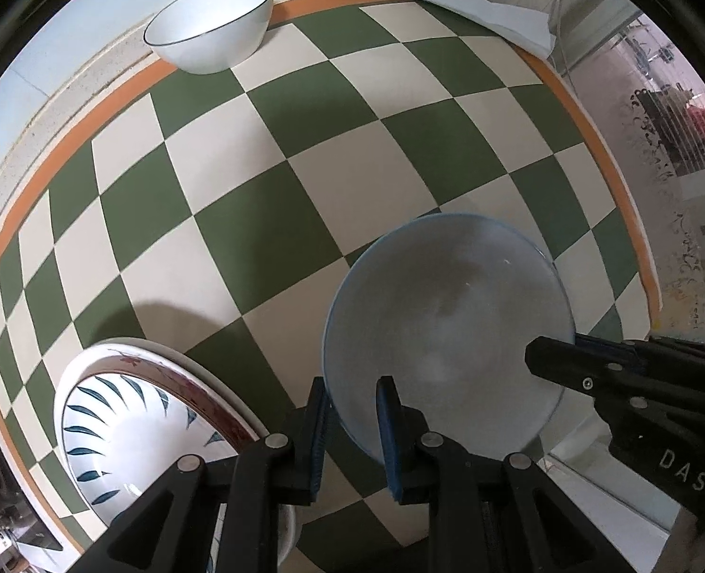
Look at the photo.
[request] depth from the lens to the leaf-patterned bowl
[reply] 14.4 cm.
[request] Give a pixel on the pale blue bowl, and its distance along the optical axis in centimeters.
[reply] (448, 328), 15.3 cm
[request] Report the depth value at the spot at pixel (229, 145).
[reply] 17.7 cm.
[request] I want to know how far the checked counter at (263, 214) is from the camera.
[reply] 17.7 cm.
